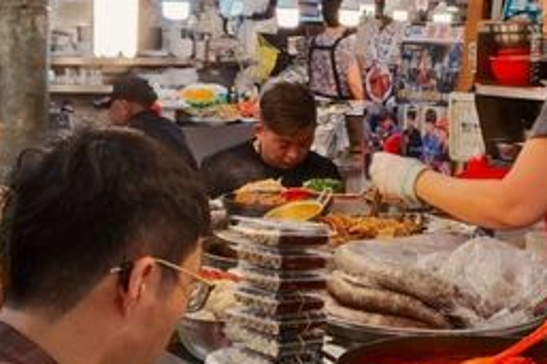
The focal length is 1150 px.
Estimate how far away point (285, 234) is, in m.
2.238
